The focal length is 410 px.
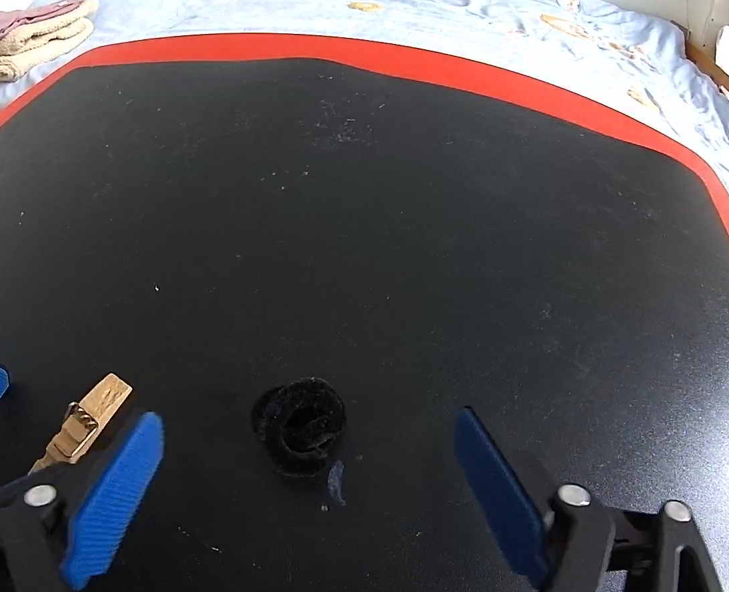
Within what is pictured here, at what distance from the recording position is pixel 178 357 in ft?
0.454

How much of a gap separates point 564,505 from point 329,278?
122 millimetres

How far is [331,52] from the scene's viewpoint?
311mm

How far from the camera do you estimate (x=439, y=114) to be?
0.253 m

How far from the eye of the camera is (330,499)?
115 mm

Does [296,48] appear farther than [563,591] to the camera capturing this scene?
Yes

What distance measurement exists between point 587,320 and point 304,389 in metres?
0.127

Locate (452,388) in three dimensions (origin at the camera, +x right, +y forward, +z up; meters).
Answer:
(0.032, 0.141, -0.032)

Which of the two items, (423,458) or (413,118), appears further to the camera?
(413,118)

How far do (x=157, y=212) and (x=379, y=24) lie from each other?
0.553 metres

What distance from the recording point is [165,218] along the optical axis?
18.0cm

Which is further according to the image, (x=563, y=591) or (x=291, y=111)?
(x=291, y=111)

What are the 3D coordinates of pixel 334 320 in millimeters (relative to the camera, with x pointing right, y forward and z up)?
(-11, 154, -9)

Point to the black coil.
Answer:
[302, 429]

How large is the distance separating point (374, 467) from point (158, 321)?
0.324 ft

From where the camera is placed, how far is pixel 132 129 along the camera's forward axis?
230 mm

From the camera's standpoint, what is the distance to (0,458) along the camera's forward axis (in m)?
0.102

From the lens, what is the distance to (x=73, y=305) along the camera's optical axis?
0.147 meters
